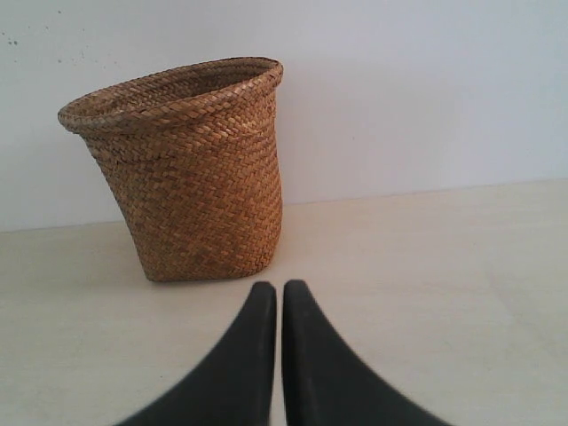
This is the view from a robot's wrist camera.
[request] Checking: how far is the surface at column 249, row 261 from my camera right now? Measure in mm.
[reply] It's about 531 mm away.
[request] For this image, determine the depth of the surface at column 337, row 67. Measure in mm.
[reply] I'd say 617 mm.
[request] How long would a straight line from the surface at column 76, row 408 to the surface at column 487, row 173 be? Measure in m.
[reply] Just about 0.596 m.
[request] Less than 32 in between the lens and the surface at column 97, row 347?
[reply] yes
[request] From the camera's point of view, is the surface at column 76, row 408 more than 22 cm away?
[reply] yes
